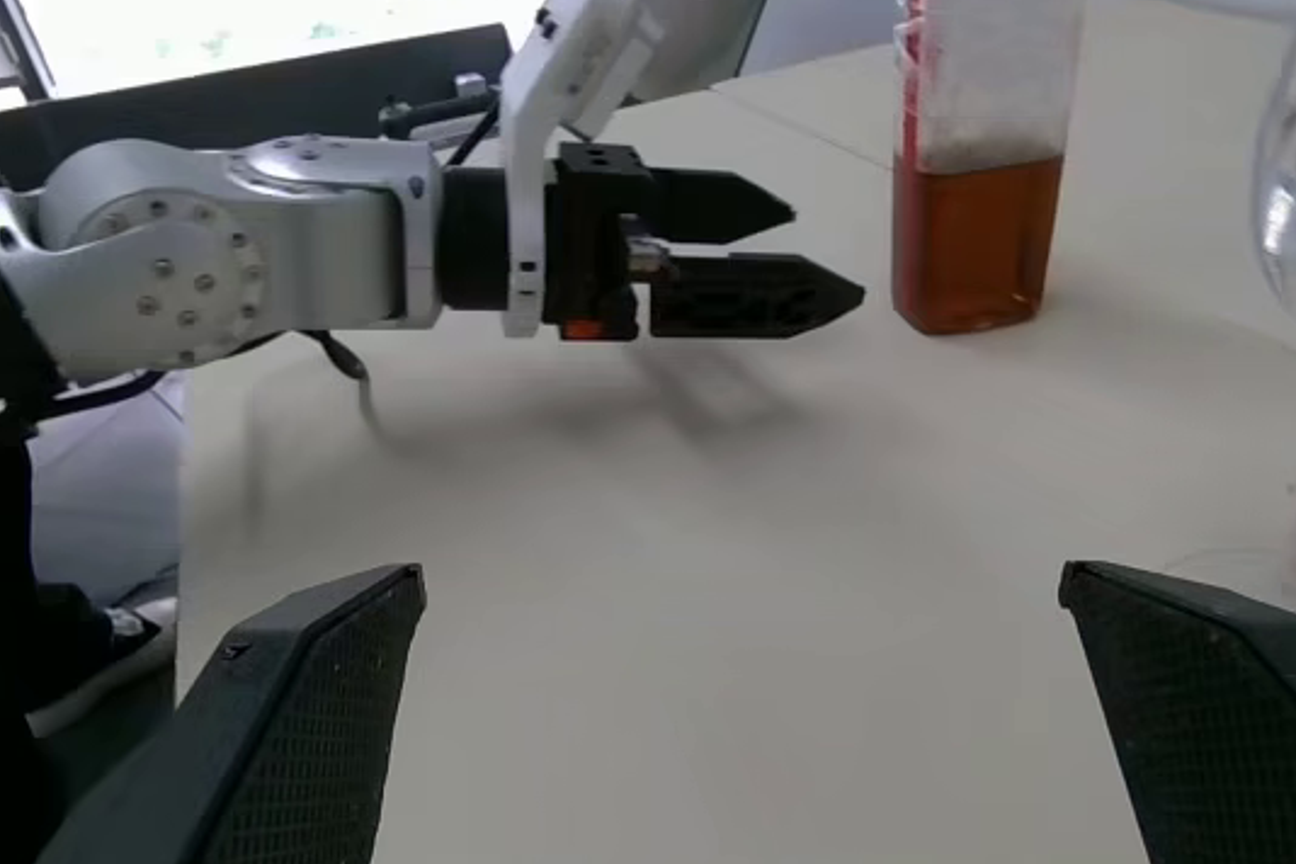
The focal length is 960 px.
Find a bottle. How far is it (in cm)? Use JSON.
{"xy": [991, 1], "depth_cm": 30.0}
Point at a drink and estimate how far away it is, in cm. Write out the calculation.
Position in the image: (969, 231)
Endpoints: (894, 245), (1049, 245)
Apparent size = 1049 - 894 = 155 px
Real size ≈ 5.7 cm
Distance = focal length × real size / apparent size = 960 × 5.7 / 155 = 35.3 cm
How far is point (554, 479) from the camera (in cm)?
33.7
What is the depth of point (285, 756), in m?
0.07
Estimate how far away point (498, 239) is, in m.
0.31
